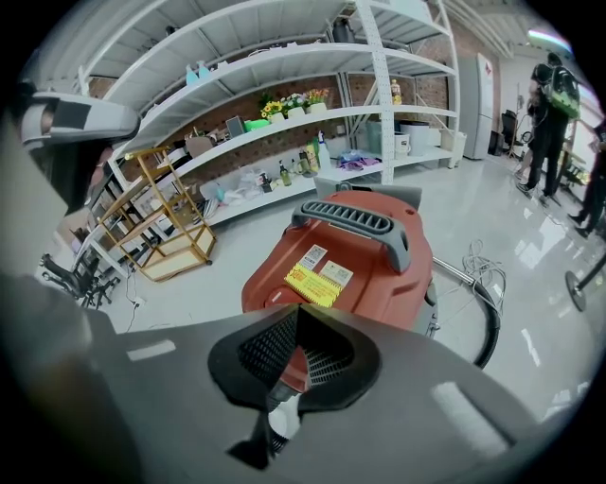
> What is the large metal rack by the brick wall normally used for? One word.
Storage
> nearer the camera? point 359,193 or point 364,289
Point 364,289.
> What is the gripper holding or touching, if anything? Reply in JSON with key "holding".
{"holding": null}
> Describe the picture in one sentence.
A fisheye view over a gripper shows a red and grey machine on a shiny pale floor, with white shelves of bottles and flowers, a gold-coloured cart and people standing at the right.
